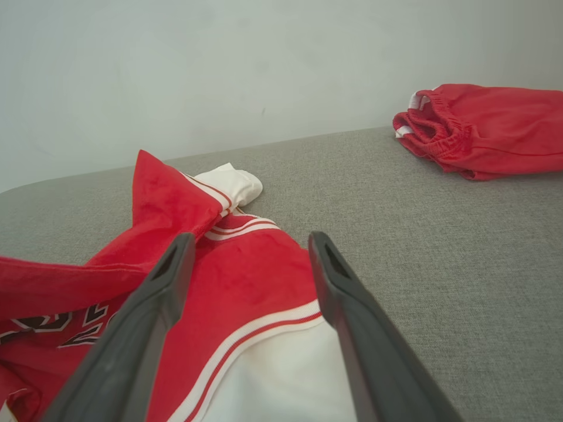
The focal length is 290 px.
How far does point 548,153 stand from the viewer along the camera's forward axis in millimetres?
239

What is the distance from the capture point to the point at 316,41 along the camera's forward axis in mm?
453

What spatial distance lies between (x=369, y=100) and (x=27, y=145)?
752mm

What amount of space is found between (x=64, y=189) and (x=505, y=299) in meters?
0.534

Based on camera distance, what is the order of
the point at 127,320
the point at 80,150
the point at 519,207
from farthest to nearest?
the point at 80,150 > the point at 519,207 > the point at 127,320

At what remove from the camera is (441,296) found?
0.604ft

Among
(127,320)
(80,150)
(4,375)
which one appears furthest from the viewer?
(80,150)

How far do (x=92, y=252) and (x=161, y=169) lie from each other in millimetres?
114

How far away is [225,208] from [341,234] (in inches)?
3.85

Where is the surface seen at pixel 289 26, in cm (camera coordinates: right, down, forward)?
(1.2, -28.7, 44.3)

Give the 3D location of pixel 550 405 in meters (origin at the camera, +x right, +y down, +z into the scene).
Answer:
(0.128, 0.092, 0.136)

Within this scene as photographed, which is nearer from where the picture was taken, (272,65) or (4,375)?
(4,375)

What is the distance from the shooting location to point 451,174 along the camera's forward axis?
272 millimetres

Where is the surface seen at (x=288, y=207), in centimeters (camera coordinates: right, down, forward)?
(0.7, -0.3, 27.2)

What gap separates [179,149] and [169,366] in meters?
0.498

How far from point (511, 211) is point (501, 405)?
14.5 centimetres

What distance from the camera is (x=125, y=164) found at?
621mm

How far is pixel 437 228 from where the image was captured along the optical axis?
0.735ft

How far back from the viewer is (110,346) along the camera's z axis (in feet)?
0.197

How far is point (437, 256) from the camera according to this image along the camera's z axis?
20.6 centimetres

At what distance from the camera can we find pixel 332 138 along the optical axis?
0.390 metres

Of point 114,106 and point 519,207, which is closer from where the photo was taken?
point 519,207

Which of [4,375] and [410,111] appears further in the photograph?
[410,111]
